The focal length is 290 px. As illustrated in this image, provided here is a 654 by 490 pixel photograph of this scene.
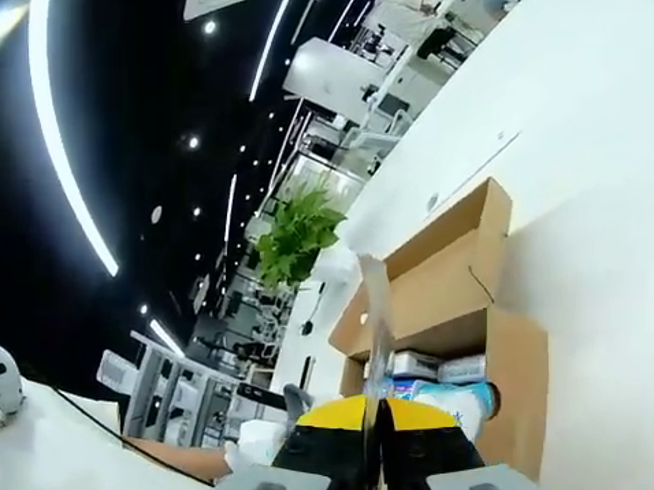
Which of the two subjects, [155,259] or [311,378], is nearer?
[311,378]

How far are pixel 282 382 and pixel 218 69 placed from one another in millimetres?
3757

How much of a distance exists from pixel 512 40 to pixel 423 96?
2665mm

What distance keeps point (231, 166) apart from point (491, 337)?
17.080 feet

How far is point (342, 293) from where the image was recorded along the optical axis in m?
0.96

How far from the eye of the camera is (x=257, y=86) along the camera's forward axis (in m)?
4.39

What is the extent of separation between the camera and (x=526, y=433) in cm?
14.6

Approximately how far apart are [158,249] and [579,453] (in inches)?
164.57

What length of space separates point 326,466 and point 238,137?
5.24 metres

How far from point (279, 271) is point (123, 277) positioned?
2.94 meters

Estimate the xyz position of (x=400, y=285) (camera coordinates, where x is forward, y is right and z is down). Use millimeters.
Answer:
(439, 114, 63)

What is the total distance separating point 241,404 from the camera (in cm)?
215.9

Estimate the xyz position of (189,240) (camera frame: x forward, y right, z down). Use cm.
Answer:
(426.9, -221.5, -11.3)

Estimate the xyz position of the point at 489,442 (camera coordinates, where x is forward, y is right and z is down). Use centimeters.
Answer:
(13.7, 10.5, 13.2)

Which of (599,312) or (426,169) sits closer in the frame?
(599,312)

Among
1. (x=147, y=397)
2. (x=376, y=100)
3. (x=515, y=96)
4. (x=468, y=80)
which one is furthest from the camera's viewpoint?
(x=376, y=100)

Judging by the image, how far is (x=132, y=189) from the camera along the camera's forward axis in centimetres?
260.8

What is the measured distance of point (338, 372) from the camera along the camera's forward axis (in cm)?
68.6

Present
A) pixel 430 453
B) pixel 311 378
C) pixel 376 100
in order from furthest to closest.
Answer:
pixel 376 100
pixel 311 378
pixel 430 453

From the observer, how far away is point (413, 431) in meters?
0.07

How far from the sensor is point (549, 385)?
17.6 cm

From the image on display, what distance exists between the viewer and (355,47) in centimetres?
498.8

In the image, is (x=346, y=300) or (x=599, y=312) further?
(x=346, y=300)
